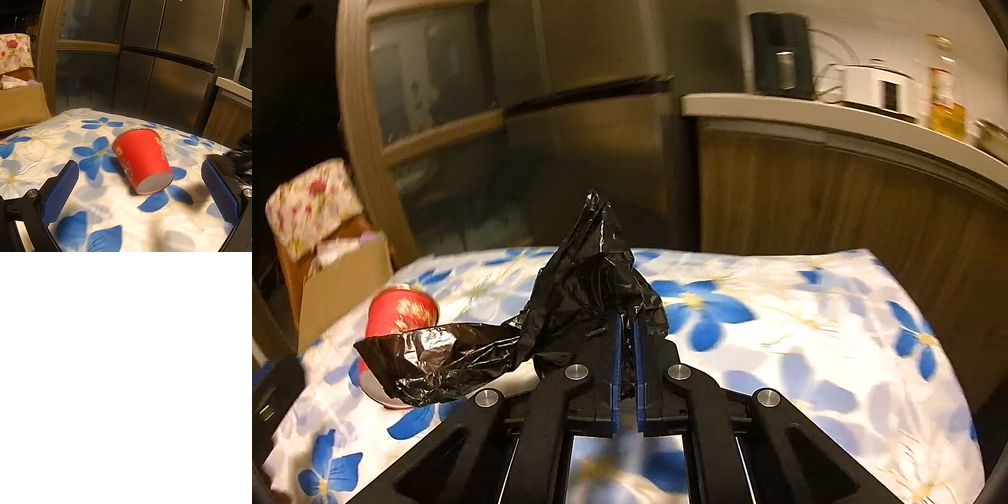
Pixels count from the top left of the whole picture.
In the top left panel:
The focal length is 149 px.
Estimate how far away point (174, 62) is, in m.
0.76
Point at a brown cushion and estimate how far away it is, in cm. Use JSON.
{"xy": [13, 105], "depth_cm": 49.2}
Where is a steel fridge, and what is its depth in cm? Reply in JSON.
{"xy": [171, 43], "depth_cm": 73.5}
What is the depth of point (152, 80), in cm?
89.0
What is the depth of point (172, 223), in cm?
15.1
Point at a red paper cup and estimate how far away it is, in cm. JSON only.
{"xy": [144, 159], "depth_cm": 17.8}
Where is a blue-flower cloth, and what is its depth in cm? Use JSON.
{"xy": [20, 155], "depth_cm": 17.9}
